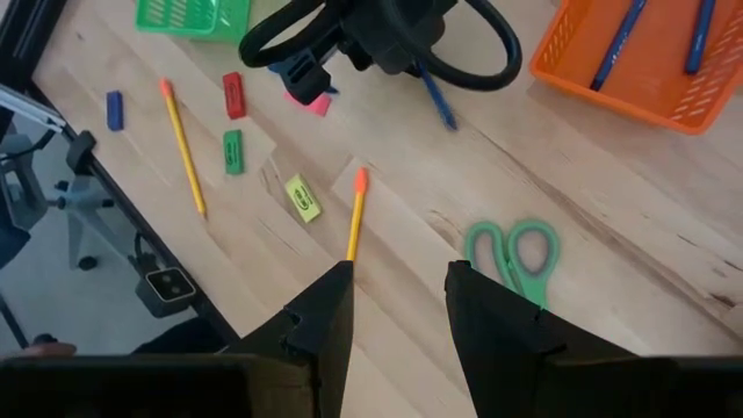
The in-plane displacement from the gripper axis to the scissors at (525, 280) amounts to 118 mm right and 105 mm down.
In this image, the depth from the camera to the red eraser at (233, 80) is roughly 416 mm.
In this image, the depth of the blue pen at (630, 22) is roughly 280 mm.
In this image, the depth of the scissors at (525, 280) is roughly 309 mm.
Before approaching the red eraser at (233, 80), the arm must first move 161 mm left and 46 mm up.
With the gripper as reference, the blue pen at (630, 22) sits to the right.
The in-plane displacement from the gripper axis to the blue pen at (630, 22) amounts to 186 mm right and 91 mm up.
